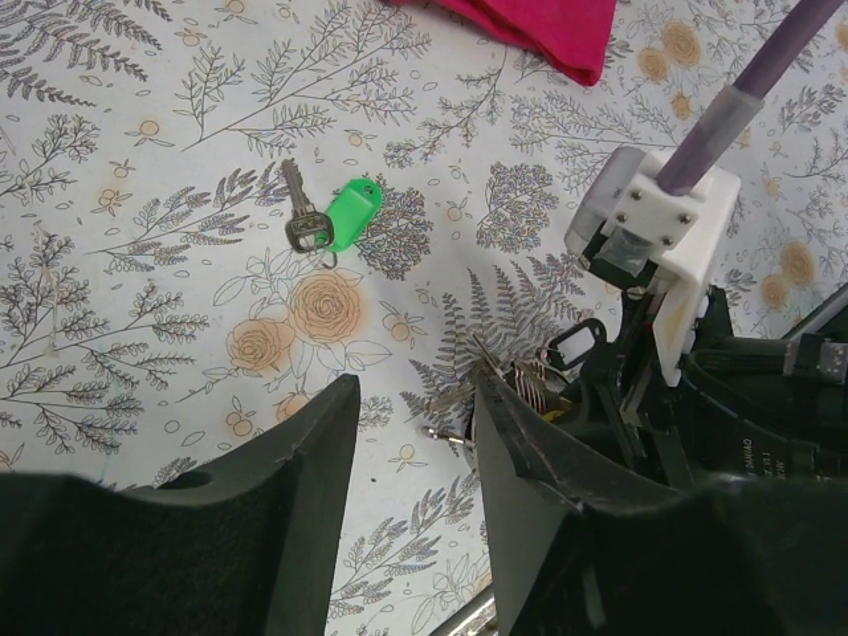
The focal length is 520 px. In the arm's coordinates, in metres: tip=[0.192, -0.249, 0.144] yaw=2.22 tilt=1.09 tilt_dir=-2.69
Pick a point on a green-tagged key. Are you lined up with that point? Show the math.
Green-tagged key: pixel (346, 217)
Spot straight below the gripper: (325, 402)
Gap right in the image ≈ 0.007 m
Gap up in the image ≈ 0.102 m
Image right, in the arm's axes = (cos(yaw), sin(yaw)) = (cos(2.22), sin(2.22)) = (-0.605, 0.797)
Image up, in the arm's axes = (-sin(yaw), cos(yaw)) = (-0.797, -0.605)
Move = gap right × image right + gap up × image up = 0.007 × (-0.605, 0.797) + 0.102 × (-0.797, -0.605) = (-0.086, -0.056) m
New position = tip + move = (0.192, -0.249) + (-0.086, -0.056) = (0.106, -0.305) m
Distance to move = √((-0.086)² + (-0.056)²) = 0.103 m
Lined up (within 0.02 m)? 0.103 ≥ 0.02, so no
